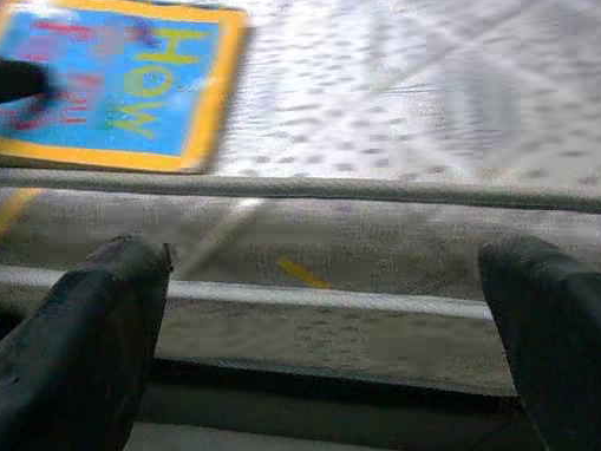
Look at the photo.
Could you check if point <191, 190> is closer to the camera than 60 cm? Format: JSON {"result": true}
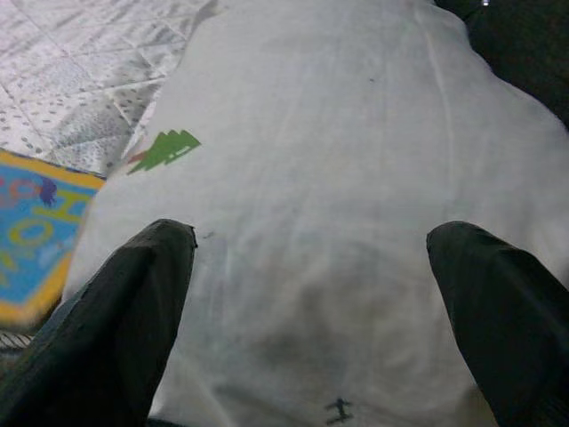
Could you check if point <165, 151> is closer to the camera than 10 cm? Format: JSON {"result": false}
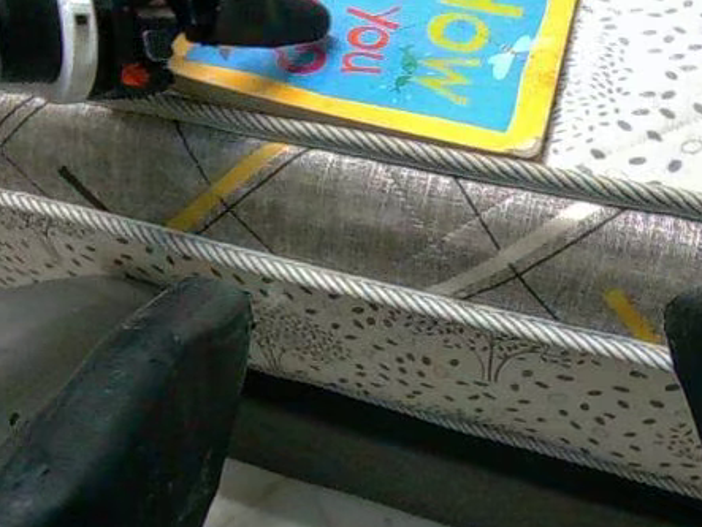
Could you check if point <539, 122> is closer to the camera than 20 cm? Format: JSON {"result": false}
